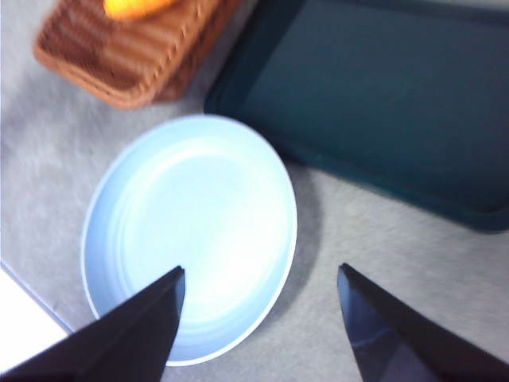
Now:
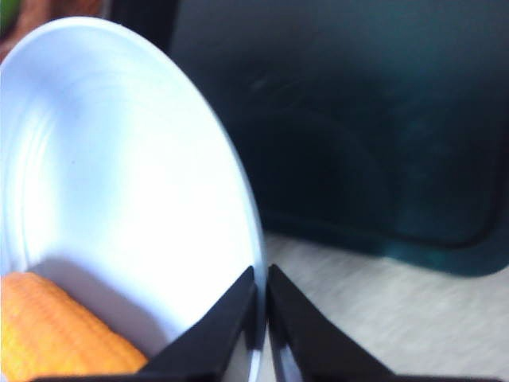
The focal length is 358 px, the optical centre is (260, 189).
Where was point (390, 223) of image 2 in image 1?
[442, 193]
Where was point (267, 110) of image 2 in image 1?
[372, 99]
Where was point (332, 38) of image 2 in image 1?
[436, 69]
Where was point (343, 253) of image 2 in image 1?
[398, 207]
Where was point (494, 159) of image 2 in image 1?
out of view
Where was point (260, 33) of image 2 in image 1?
[383, 49]
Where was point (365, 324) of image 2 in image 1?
[401, 256]
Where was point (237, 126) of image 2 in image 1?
[343, 103]
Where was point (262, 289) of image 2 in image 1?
on the gripper
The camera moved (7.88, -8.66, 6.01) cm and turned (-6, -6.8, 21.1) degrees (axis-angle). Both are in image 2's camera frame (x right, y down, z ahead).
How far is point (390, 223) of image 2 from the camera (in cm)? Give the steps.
Match in image 1: (442, 193)
Lens distortion: small
Without the rotation = (442, 193) rotated by (6, 6.8, -21.1) degrees = (482, 75)
Parallax in y = 75 - 223 = -148 px
Pixels from centre = 75 - 189 = -114 px
Depth = (focal length * move down - pixels from centre * move ahead) / parallax = (358 * (-8.66) - (-114) * 6.01) / (-148) = (-3100.28 - (-685.14)) / (-148) = -2415.14 / (-148) = 16.3 cm
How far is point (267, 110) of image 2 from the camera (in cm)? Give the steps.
Match in image 1: (372, 99)
Lens distortion: small
Without the rotation = (372, 99) rotated by (6, 6.8, -21.1) degrees = (374, 8)
Parallax in x = 374 - 267 = 107 px
Pixels from centre = 374 - 260 = 114 px
Depth = (focal length * move right - pixels from centre * move ahead) / parallax = (358 * 7.88 - 114 * 6.01) / 107 = (2821.04 - 685.14) / 107 = 2135.9 / 107 = 20.0 cm
